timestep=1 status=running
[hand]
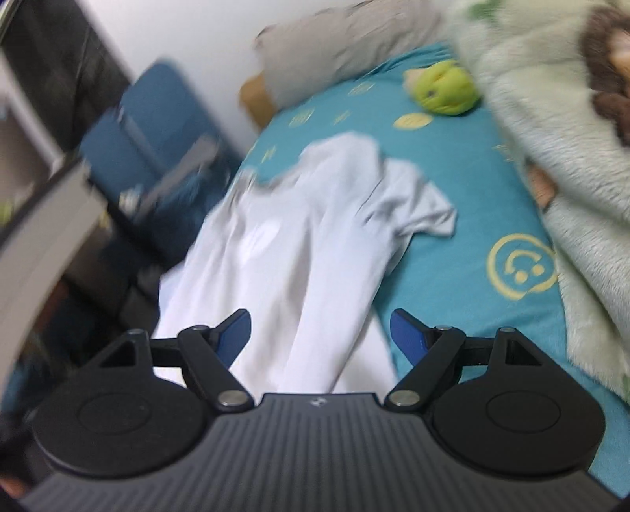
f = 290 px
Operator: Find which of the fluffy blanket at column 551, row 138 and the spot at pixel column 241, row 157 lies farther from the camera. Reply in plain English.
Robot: Of the fluffy blanket at column 551, row 138 and the spot at pixel column 241, row 157, the one sitting further away is the spot at pixel column 241, row 157.
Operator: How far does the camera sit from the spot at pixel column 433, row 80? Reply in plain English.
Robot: The distance between the lens and the spot at pixel column 433, row 80 is 45.4 centimetres.
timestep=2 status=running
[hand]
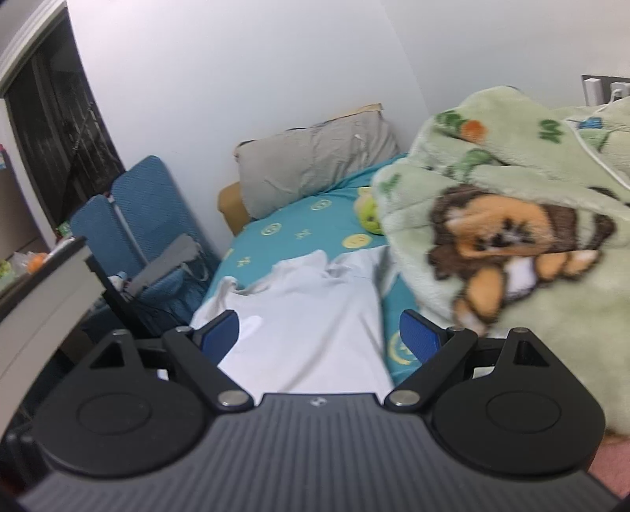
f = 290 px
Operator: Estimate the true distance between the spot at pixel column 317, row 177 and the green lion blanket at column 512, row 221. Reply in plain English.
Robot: The spot at pixel column 317, row 177 and the green lion blanket at column 512, row 221 sit about 95.7 centimetres from each other.
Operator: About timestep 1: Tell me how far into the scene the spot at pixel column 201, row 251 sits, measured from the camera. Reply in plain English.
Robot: The spot at pixel column 201, row 251 sits 43.5 centimetres from the camera.
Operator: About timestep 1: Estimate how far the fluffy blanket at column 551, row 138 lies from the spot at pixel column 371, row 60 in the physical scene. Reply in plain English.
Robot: Straight-line distance, the spot at pixel column 371, row 60 to the fluffy blanket at column 551, row 138: 85.6 centimetres.
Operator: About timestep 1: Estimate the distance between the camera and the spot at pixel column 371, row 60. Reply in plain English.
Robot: In camera coordinates, the spot at pixel column 371, row 60 has a depth of 80.5 centimetres.
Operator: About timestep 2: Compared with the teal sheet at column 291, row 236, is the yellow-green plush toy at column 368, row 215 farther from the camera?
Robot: No.
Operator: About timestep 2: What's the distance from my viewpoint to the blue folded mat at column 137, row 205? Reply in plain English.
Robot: Measured from the camera, the blue folded mat at column 137, row 205 is 128.3 centimetres away.
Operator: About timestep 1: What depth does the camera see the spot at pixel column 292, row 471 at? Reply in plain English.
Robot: The z-distance from the camera to the spot at pixel column 292, row 471 is 3.7 centimetres.
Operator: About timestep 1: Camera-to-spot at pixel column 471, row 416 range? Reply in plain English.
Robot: The spot at pixel column 471, row 416 sits 4.7 centimetres from the camera.
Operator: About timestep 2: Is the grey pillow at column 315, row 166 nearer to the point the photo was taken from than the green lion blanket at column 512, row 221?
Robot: No.
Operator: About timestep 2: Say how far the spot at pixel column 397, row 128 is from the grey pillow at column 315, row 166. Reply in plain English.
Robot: Going straight from the spot at pixel column 397, row 128 to the grey pillow at column 315, row 166 covers 48.4 centimetres.
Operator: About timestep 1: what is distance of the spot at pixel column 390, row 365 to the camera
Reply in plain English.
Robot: The estimated depth of the spot at pixel column 390, row 365 from the camera is 20.2 centimetres.
